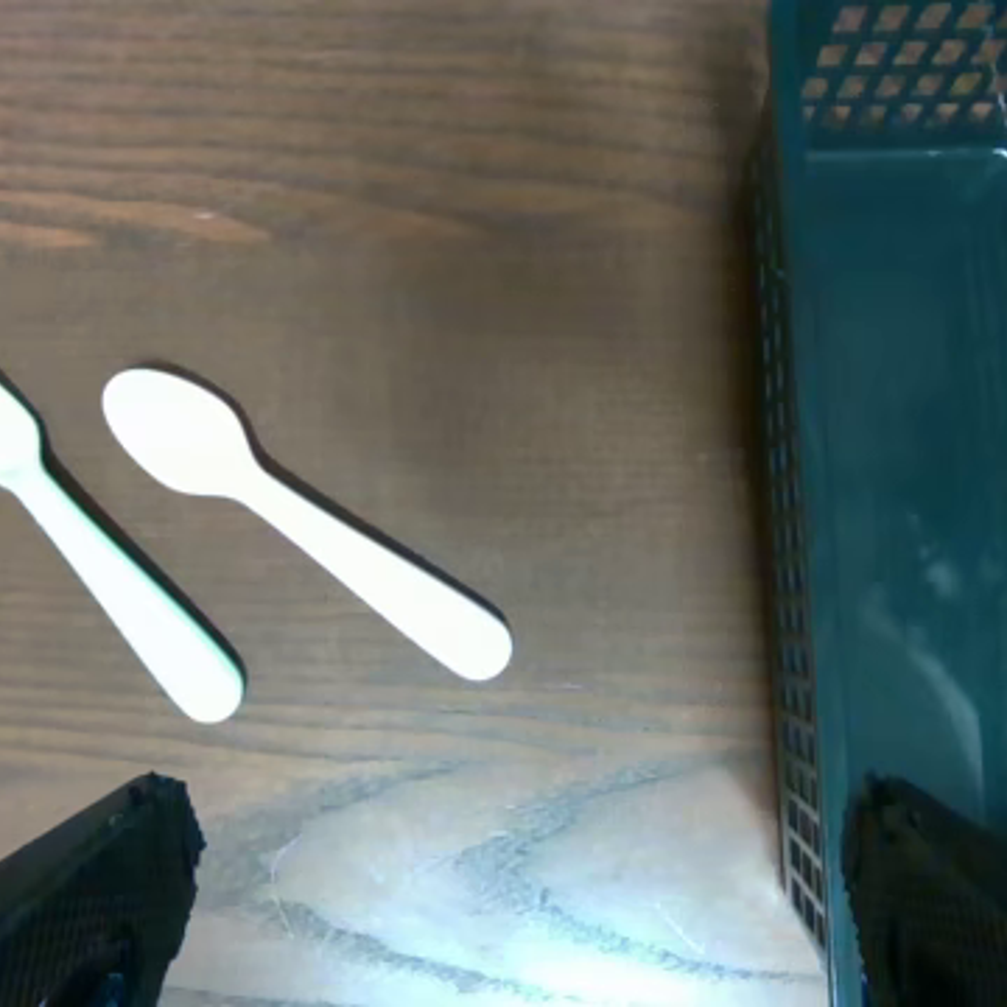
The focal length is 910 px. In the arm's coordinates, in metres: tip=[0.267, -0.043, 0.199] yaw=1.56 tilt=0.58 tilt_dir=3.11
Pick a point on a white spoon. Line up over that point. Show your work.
White spoon: at (177, 423)
Where the gripper would land: (492, 686)
Gap right in the picture ≈ -0.109 m
Gap up in the picture ≈ 0.087 m
Picture right, in the arm's axes = (cos(yaw), sin(yaw)) = (cos(1.56), sin(1.56)) = (0.011, 1.000)
Picture up, in the arm's axes = (-sin(yaw), cos(yaw)) = (-1.000, 0.011)
Move = gap right · picture right + gap up · picture up = -0.109 · (0.011, 1.000) + 0.087 · (-1.000, 0.011) = (-0.088, -0.108) m
Goal = tip + move = (0.267, -0.043) + (-0.088, -0.108) = (0.179, -0.151) m
Distance to move = √((-0.088)² + (-0.108)²) = 0.139 m
Lined up already (within 0.02 m)? 0.139 ≥ 0.02, so no
